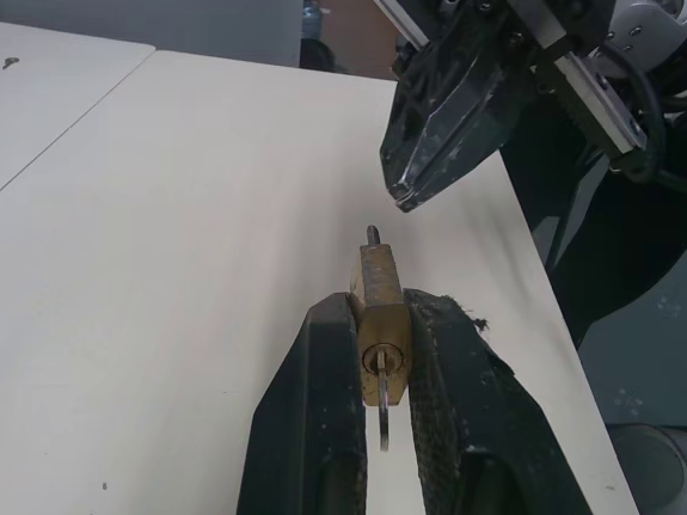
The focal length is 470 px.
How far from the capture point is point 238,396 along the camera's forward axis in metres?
0.229

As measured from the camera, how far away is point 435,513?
0.228ft

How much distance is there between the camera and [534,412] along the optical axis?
0.212ft

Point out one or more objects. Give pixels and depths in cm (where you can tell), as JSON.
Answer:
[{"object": "key", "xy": [382, 418]}, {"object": "brass padlock", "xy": [380, 275], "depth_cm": 9.7}]

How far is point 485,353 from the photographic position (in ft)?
0.237

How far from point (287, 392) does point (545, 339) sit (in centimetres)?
24.9

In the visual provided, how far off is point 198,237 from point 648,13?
0.912 ft

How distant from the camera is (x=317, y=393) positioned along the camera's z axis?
6.6 centimetres

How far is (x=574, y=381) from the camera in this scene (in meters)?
0.260

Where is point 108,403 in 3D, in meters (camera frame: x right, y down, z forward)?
(-0.112, 0.070, 0.219)

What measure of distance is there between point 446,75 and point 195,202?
0.835ft

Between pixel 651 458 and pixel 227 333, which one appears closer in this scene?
pixel 227 333

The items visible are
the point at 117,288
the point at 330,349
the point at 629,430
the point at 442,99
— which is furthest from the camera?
the point at 629,430

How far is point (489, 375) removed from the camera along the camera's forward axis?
6.8 cm

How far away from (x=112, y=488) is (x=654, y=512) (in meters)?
0.352

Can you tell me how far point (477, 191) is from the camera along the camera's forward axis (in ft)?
1.268

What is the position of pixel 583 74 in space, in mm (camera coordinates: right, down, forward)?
(72, -55, 140)

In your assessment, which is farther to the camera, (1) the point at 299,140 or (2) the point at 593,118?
(1) the point at 299,140
